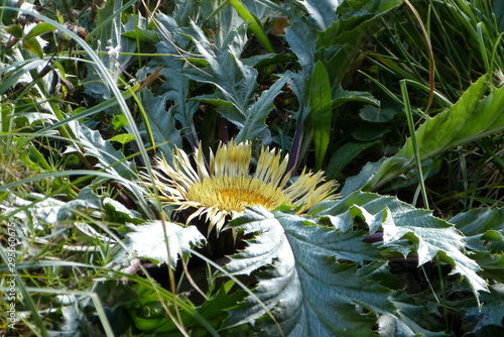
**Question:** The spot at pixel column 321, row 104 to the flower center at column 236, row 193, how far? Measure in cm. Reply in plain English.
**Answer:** A straight line from the spot at pixel column 321, row 104 to the flower center at column 236, row 193 would be 9.6 cm long.

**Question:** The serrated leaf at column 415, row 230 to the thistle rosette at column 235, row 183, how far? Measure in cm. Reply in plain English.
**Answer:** A straight line from the serrated leaf at column 415, row 230 to the thistle rosette at column 235, row 183 would be 14.1 cm long.

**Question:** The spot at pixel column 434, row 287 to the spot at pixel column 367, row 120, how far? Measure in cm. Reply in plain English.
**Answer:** A straight line from the spot at pixel column 434, row 287 to the spot at pixel column 367, row 120 would be 15.5 cm long.

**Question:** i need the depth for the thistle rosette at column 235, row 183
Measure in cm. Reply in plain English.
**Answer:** The camera is separated from the thistle rosette at column 235, row 183 by 64.5 cm.

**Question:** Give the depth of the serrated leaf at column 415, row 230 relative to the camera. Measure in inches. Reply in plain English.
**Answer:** Along the camera's viewing axis, the serrated leaf at column 415, row 230 is 21.8 in out.

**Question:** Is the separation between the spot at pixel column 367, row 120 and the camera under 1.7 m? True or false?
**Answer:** true

